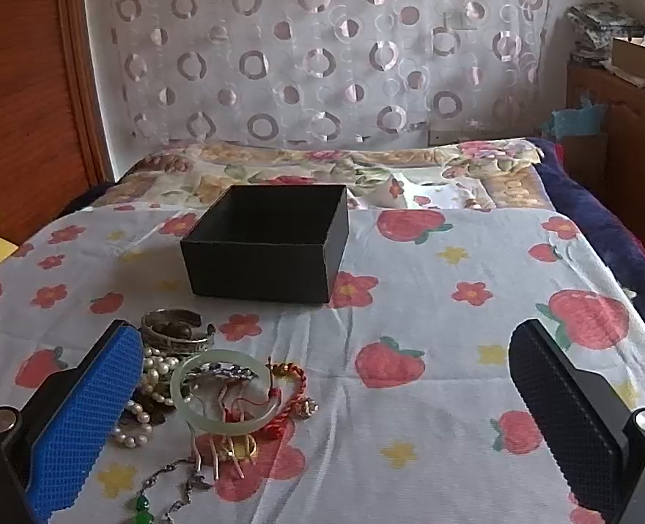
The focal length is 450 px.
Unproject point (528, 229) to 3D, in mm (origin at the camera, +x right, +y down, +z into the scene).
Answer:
(226, -31, 459)

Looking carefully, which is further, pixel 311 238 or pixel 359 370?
pixel 311 238

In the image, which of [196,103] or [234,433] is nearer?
[234,433]

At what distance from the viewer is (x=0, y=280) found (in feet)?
1.439

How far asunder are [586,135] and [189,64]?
192.3 cm

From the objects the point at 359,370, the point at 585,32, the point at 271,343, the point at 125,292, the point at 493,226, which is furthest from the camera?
the point at 585,32

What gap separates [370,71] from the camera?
203.3cm

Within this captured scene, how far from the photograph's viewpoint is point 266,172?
1.415 m

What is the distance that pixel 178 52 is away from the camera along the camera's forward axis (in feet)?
6.669

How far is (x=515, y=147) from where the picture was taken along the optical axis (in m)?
1.345

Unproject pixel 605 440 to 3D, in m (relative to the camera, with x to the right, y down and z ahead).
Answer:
(0.050, 0.034, 0.065)

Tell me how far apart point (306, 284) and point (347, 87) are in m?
1.923

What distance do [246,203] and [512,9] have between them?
198.6cm

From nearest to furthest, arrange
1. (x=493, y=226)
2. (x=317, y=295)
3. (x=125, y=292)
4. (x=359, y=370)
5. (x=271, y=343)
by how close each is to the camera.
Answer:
1. (x=359, y=370)
2. (x=271, y=343)
3. (x=317, y=295)
4. (x=125, y=292)
5. (x=493, y=226)

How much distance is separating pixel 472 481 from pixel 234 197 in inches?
14.25

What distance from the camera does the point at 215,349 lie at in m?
0.342

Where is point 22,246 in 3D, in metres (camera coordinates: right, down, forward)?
(-0.402, -0.007, 0.511)

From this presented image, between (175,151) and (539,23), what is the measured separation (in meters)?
1.779

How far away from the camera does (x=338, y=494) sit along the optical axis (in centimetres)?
22.9

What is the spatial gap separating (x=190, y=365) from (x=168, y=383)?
2.1 cm

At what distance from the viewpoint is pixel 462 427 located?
25.9 centimetres

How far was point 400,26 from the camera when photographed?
190.3 centimetres

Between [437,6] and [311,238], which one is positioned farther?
[437,6]
